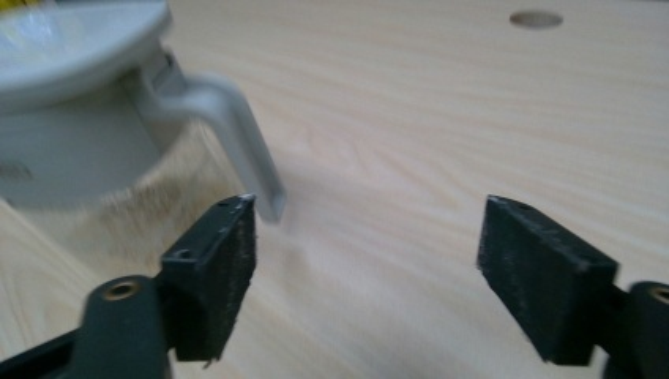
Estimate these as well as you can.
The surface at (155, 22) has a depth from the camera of 11.7 cm.
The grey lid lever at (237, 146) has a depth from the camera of 13.6 cm.
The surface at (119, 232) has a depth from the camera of 20.7 cm.
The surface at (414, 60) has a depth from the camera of 31.8 cm.
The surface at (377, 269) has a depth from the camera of 17.0 cm.
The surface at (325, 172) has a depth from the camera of 22.4 cm.
